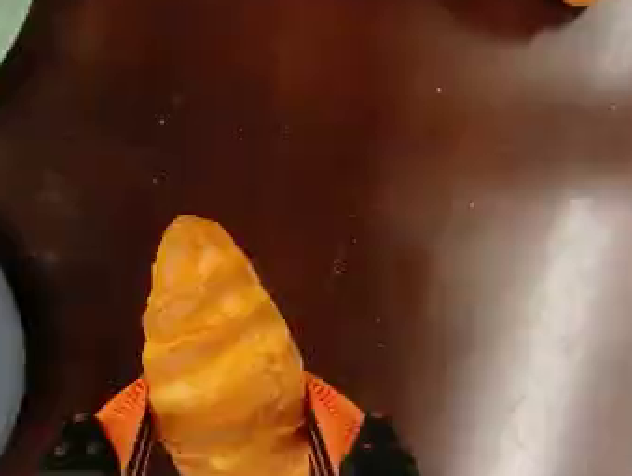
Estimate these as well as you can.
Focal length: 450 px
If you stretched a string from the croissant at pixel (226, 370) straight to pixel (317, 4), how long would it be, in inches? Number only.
9.6
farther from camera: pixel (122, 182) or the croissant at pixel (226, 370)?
pixel (122, 182)
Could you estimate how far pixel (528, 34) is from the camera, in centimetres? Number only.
33.9
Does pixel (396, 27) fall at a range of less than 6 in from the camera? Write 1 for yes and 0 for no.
0
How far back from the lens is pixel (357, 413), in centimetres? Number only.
16.2
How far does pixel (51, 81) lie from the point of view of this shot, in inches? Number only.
10.6
